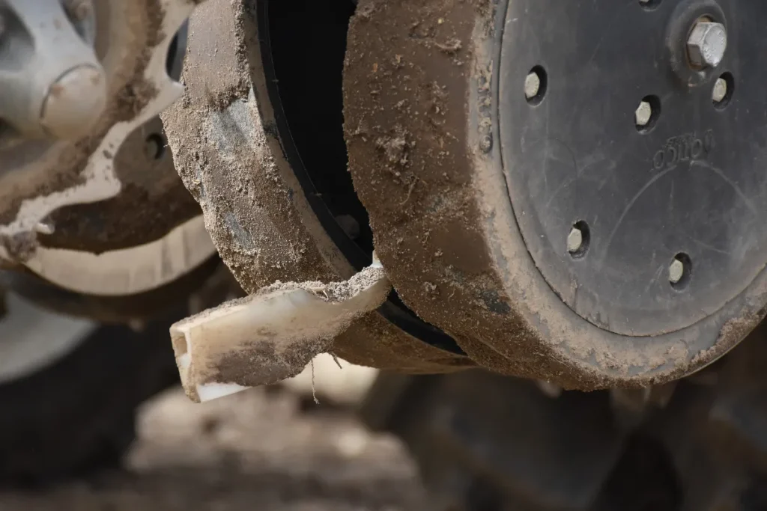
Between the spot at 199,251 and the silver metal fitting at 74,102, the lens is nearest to the silver metal fitting at 74,102.
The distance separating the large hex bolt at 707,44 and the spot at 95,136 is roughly 0.367 meters.
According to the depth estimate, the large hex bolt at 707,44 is 0.931 meters from the camera.
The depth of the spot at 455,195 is 0.869 meters.
